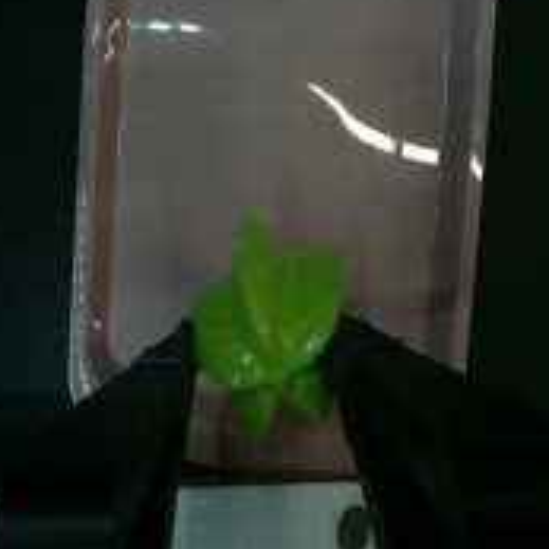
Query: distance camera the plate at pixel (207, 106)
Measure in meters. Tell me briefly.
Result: From where the picture was taken, the plate at pixel (207, 106) is about 0.180 m away.
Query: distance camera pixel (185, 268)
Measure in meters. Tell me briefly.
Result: From where the picture was taken, pixel (185, 268) is about 0.181 m away.
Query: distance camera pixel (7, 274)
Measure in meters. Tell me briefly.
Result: From where the picture was taken, pixel (7, 274) is about 0.172 m away.
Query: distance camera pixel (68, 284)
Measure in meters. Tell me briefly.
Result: From where the picture was taken, pixel (68, 284) is about 0.175 m away.
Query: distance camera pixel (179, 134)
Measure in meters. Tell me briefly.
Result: From where the picture was taken, pixel (179, 134) is about 0.179 m away.
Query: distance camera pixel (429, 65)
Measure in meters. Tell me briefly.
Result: From where the picture was taken, pixel (429, 65) is about 0.193 m away.
